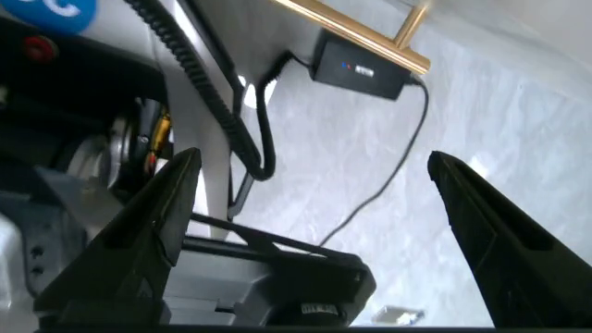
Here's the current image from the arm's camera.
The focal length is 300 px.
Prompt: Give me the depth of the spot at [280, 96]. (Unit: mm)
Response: About 690 millimetres.

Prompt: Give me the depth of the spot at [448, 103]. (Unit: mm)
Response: About 737 millimetres.

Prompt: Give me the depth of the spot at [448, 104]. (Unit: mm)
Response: About 737 millimetres.

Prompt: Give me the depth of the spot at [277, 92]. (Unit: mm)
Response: About 689 millimetres.

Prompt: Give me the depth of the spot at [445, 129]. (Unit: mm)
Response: About 757 millimetres.

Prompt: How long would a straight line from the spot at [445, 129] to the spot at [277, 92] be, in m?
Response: They're about 0.433 metres apart.

